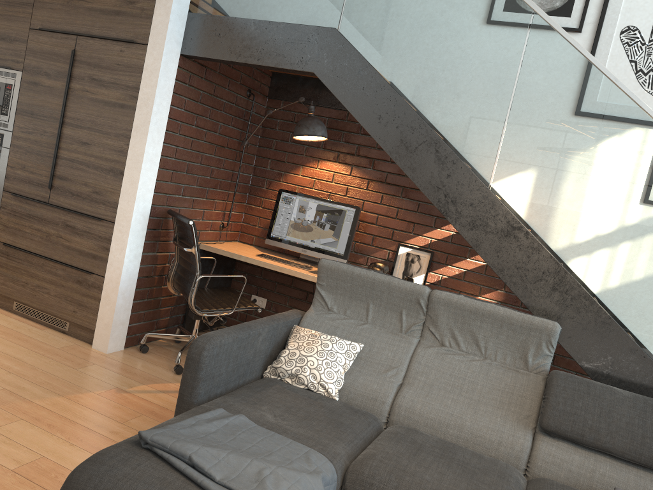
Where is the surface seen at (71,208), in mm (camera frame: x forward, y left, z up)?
(3810, 1721, 243)

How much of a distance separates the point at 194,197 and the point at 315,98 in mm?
1289

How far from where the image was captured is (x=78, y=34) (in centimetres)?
376

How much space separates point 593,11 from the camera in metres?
3.83

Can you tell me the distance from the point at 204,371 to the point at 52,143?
2.40m

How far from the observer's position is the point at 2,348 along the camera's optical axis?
3417 millimetres

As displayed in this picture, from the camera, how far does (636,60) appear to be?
372 centimetres

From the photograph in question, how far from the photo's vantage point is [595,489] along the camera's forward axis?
2351 millimetres

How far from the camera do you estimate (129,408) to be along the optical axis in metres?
3.01

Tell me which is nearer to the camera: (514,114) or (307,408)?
(307,408)

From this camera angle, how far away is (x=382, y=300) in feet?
9.97

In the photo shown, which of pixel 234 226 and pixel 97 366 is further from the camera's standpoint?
pixel 234 226

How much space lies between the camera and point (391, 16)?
317 cm

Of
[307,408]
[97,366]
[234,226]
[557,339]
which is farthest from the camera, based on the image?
[234,226]

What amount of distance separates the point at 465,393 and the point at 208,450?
1.39 m

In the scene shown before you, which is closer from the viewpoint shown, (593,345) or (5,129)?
(593,345)

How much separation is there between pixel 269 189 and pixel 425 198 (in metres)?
1.34

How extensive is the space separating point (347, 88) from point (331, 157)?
1351 mm

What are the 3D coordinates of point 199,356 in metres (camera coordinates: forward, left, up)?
(2.32, 0.52, -0.46)

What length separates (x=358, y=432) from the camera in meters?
2.38

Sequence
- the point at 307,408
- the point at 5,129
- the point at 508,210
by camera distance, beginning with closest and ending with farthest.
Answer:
the point at 307,408 < the point at 508,210 < the point at 5,129

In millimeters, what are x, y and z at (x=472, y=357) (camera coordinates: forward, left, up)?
(2841, -732, -565)

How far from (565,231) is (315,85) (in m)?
2.50
